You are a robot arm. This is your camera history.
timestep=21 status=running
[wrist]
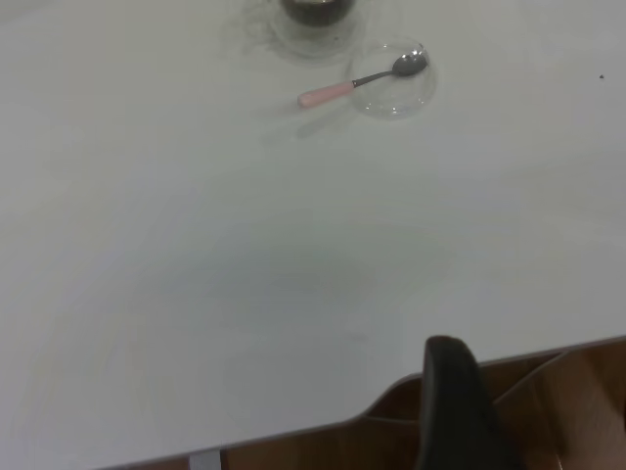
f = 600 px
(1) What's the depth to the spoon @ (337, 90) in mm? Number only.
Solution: 570
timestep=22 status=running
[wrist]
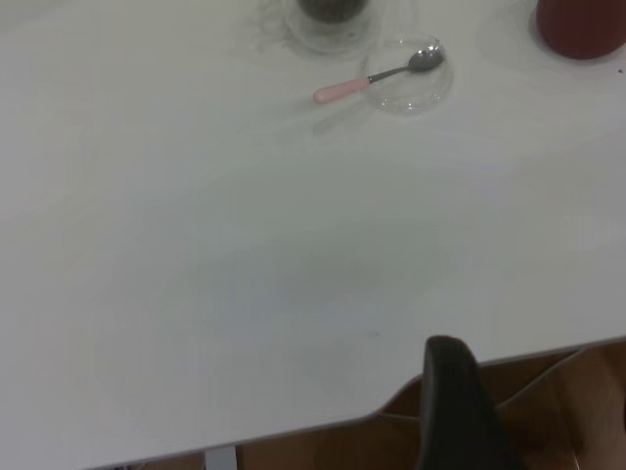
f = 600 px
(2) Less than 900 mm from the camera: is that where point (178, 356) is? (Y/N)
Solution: Y
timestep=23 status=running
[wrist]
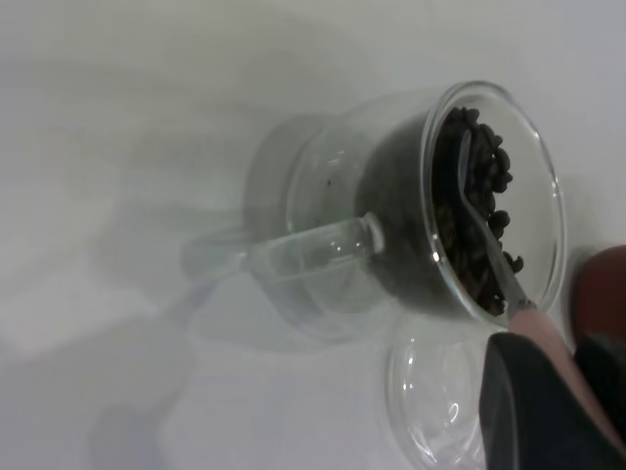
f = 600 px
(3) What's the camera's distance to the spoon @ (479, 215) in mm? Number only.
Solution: 217
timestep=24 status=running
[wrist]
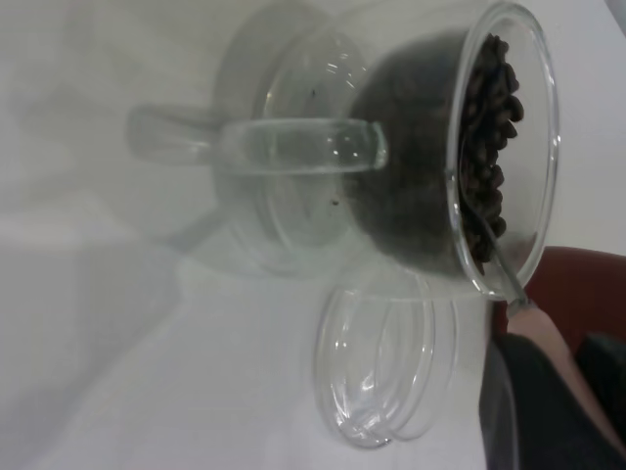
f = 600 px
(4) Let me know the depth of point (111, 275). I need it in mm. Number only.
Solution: 174
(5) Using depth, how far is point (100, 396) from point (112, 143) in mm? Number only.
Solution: 73
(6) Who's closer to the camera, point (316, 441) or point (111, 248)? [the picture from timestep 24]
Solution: point (111, 248)
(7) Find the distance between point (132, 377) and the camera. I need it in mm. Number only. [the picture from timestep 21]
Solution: 477
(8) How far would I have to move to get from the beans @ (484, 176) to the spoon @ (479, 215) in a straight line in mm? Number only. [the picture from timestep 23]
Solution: 18
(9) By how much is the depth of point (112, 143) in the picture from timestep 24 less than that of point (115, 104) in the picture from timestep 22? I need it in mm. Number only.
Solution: 418
